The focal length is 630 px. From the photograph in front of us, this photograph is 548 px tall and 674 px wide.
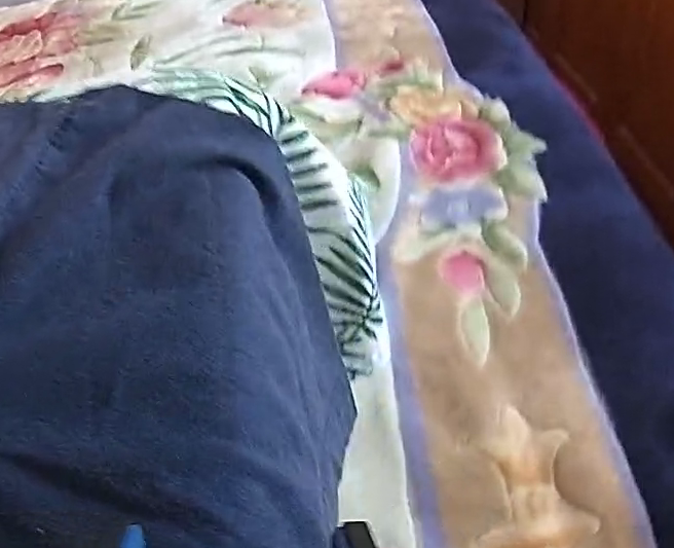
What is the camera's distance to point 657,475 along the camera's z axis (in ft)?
1.39

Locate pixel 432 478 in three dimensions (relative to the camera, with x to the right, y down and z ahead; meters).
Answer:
(0.068, 0.138, 0.425)

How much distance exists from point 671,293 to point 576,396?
17.6 centimetres

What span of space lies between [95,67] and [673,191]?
3.726 feet

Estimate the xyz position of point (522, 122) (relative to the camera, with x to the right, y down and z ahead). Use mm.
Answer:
(226, -187, 746)

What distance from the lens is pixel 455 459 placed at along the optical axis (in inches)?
17.14

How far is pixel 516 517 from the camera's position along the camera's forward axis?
403 mm

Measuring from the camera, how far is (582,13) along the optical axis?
4.758ft

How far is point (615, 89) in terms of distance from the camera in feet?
4.57

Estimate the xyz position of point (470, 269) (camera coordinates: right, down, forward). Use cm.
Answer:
(11.9, -0.6, 56.7)

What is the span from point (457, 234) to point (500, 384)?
0.551 feet

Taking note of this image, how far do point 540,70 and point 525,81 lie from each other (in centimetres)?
5.3

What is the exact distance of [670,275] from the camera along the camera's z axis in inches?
22.64

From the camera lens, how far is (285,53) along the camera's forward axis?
871mm

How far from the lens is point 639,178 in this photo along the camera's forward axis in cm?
136.3

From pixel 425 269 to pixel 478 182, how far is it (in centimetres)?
14.7

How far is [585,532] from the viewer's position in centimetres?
39.3

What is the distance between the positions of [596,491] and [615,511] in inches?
0.82
